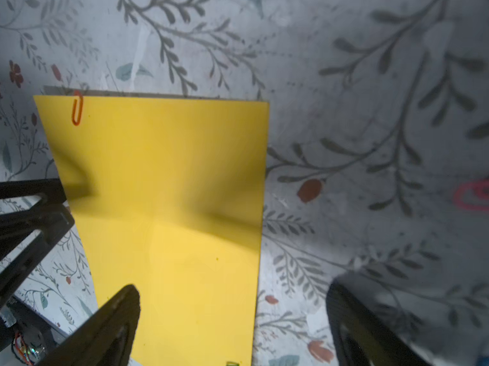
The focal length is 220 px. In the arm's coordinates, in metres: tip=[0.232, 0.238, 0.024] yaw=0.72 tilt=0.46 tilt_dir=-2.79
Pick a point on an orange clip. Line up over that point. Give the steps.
Orange clip: at (77, 93)
Going straight down, the gripper lands at: (252, 272)
Gap right in the picture ≈ -0.110 m
Gap up in the picture ≈ 0.081 m
Picture right, in the arm's axes = (cos(yaw), sin(yaw)) = (cos(0.72), sin(0.72)) = (0.752, 0.659)
Picture up, in the arm's axes = (-sin(yaw), cos(yaw)) = (-0.659, 0.752)
Move = gap right · picture right + gap up · picture up = -0.110 · (0.752, 0.659) + 0.081 · (-0.659, 0.752) = (-0.136, -0.012) m
Target = tip + move = (0.232, 0.238) + (-0.136, -0.012) = (0.096, 0.226) m
Length of the move = √((-0.136)² + (-0.012)²) = 0.137 m
Lined up before the move (within 0.02 m)? 0.137 ≥ 0.02, so no
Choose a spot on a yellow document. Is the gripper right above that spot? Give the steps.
Yellow document: at (161, 164)
Going straight down, the gripper lands at: (252, 272)
Gap right in the picture ≈ -0.051 m
Gap up in the picture ≈ 0.048 m
Picture right, in the arm's axes = (cos(yaw), sin(yaw)) = (cos(0.72), sin(0.72)) = (0.752, 0.659)
Picture up, in the arm's axes = (-sin(yaw), cos(yaw)) = (-0.659, 0.752)
Move = gap right · picture right + gap up · picture up = -0.051 · (0.752, 0.659) + 0.048 · (-0.659, 0.752) = (-0.070, 0.002) m
Target = tip + move = (0.232, 0.238) + (-0.070, 0.002) = (0.162, 0.240) m
Length of the move = √((-0.070)² + 0.002²) = 0.070 m
Lined up (within 0.02 m)? 0.070 ≥ 0.02, so no
